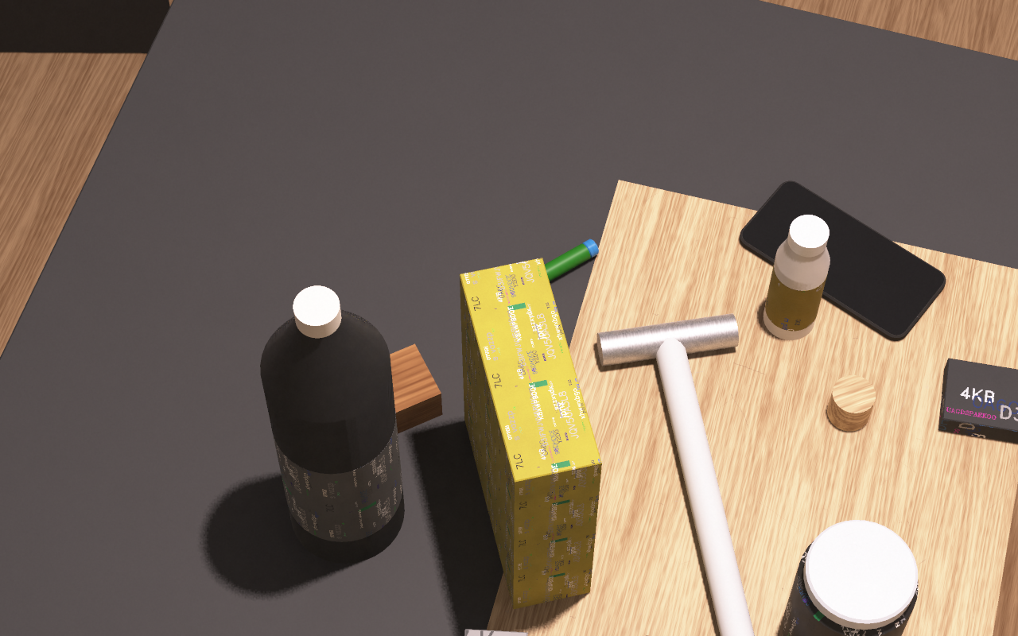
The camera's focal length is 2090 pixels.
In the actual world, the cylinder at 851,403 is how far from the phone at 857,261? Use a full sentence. The segment joining the cylinder at 851,403 and the phone at 857,261 has a length of 0.15 metres.
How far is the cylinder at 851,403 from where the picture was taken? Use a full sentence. From the viewpoint of this photo, the cylinder at 851,403 is 1.62 metres away.
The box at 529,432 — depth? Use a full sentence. In this image, the depth of the box at 529,432 is roughly 1.40 metres.
